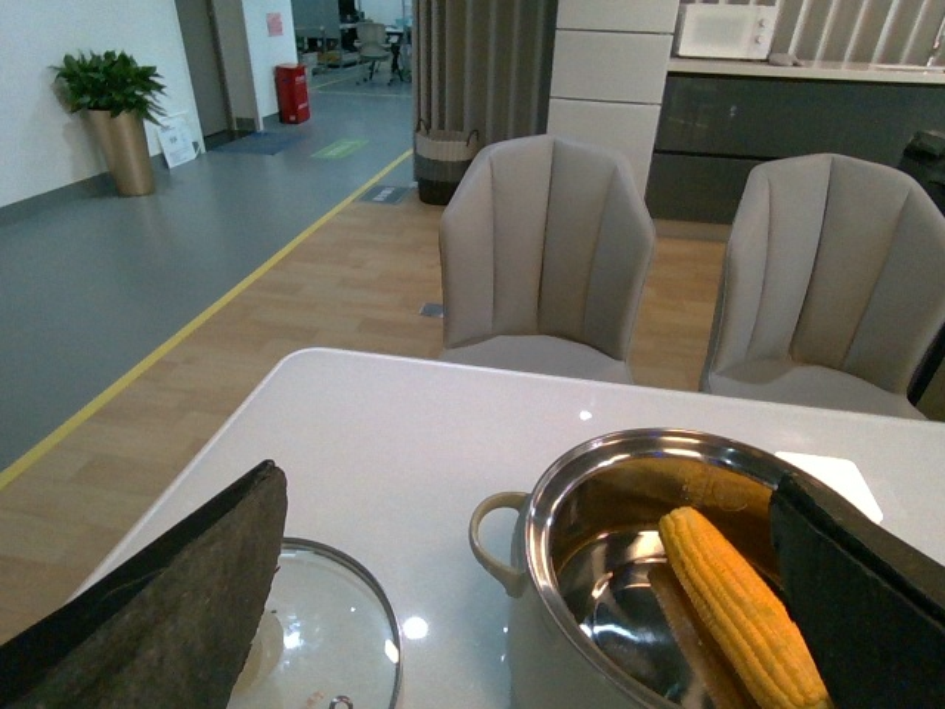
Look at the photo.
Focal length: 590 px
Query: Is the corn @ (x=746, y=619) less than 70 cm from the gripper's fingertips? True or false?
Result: True
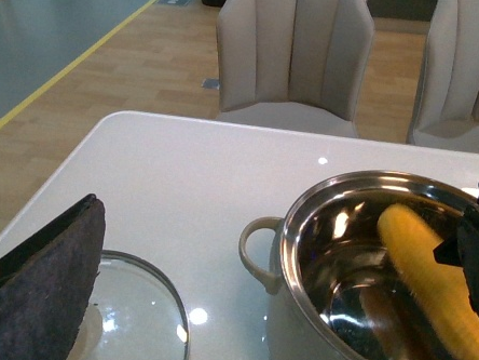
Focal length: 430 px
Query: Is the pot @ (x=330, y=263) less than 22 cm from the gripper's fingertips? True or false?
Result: False
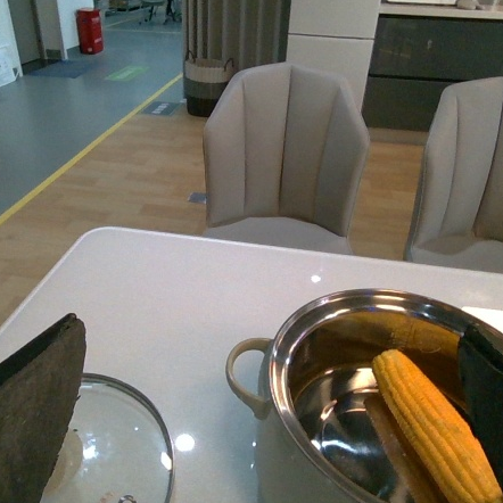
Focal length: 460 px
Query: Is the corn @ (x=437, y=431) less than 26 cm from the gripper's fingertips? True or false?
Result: False
